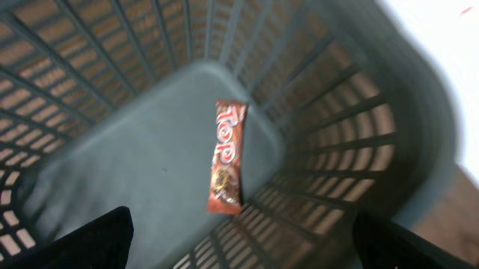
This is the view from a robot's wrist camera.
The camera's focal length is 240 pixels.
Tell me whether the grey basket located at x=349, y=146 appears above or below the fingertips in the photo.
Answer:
In the photo, the grey basket located at x=349, y=146 is above the fingertips.
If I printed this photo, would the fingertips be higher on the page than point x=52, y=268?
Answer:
Yes.
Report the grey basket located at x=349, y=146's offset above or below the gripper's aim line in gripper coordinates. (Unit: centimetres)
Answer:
Go 4.9 cm down.
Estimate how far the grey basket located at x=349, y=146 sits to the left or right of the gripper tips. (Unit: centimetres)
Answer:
11.3 cm to the right, more or less.
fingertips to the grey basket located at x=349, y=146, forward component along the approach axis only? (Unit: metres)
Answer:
Roughly 0.150 m.
